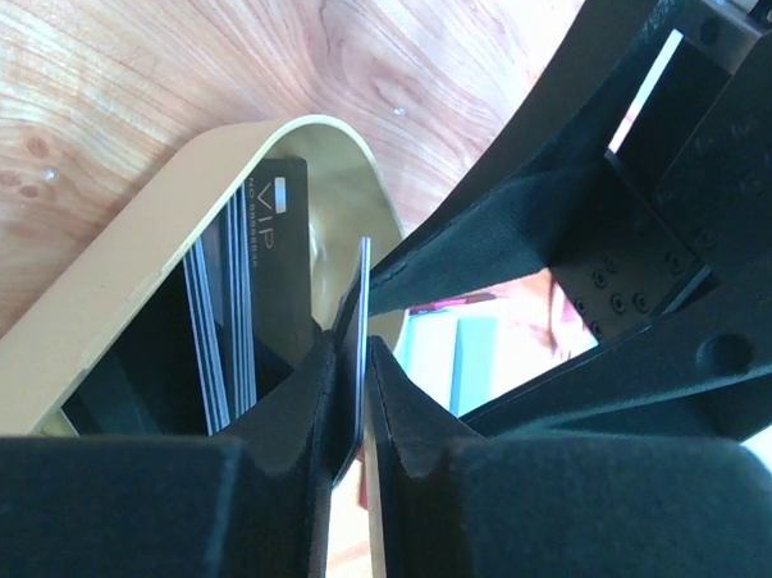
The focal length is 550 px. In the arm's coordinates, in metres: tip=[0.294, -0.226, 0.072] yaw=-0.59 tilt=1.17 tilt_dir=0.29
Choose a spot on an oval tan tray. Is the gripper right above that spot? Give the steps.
Oval tan tray: at (13, 391)
Spot straight below the gripper: (257, 330)
Error right in the image ~ -0.070 m
Error up in the image ~ -0.003 m
Image right, in the arm's axes = (cos(yaw), sin(yaw)) = (cos(-0.59), sin(-0.59)) = (0.831, -0.556)
Image up, in the arm's axes = (-sin(yaw), cos(yaw)) = (0.556, 0.831)
Move = error right * image right + error up * image up = -0.070 * (0.831, -0.556) + (-0.003) * (0.556, 0.831) = (-0.060, 0.036) m
Goal = tip + move = (0.294, -0.226) + (-0.060, 0.036) = (0.234, -0.190) m
Distance to move = sqrt((-0.060)**2 + 0.036**2) = 0.070 m
Lined up (within 0.02 m)? 0.070 >= 0.02, so no
